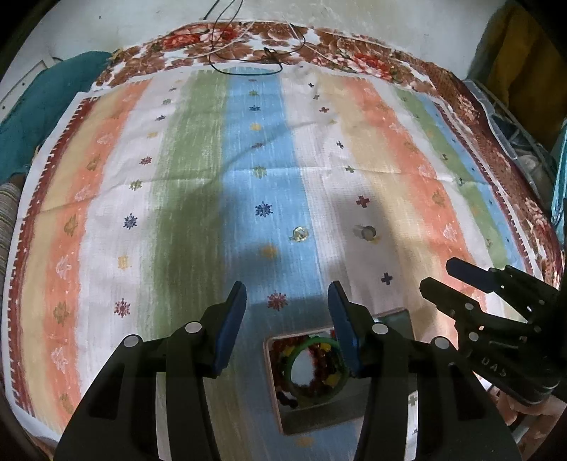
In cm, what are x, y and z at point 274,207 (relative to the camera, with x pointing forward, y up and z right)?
(27.9, 3.4, -1.7)

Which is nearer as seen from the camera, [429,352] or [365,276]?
[429,352]

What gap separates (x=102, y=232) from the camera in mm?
220

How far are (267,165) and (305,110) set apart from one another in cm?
17.6

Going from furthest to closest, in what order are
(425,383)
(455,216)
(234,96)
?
(234,96) → (455,216) → (425,383)

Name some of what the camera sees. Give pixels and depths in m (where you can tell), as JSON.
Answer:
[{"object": "silver ring", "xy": [367, 232]}, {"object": "small gold ring", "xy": [299, 234]}, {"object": "open jewellery box", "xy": [271, 376], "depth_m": 0.149}, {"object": "green bangle", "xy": [289, 362]}, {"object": "striped cloth", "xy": [198, 199], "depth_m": 0.269}, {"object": "black cable", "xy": [246, 74]}]

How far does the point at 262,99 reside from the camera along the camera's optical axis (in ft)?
1.251

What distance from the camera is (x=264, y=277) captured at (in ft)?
0.786

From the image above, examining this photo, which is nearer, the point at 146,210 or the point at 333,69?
the point at 146,210

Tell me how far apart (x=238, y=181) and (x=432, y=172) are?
389mm

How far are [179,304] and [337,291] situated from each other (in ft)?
0.591

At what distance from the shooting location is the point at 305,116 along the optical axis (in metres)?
0.372

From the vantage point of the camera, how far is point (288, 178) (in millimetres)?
300

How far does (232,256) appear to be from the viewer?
0.800 feet

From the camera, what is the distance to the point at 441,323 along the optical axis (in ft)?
0.771

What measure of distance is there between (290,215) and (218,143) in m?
0.171

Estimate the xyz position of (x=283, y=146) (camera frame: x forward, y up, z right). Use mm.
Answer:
(324, 137, -6)

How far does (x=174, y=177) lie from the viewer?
10.88 inches
